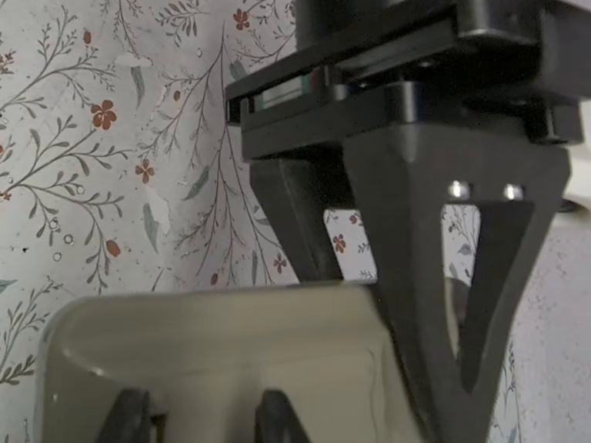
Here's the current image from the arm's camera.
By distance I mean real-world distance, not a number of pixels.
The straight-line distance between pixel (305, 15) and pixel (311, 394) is 9.9 centimetres.
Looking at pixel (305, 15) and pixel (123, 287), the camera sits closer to pixel (305, 15).
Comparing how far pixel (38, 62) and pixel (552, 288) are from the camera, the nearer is pixel (38, 62).
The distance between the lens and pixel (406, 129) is 12.4 centimetres.
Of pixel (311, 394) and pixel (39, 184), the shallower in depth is pixel (311, 394).
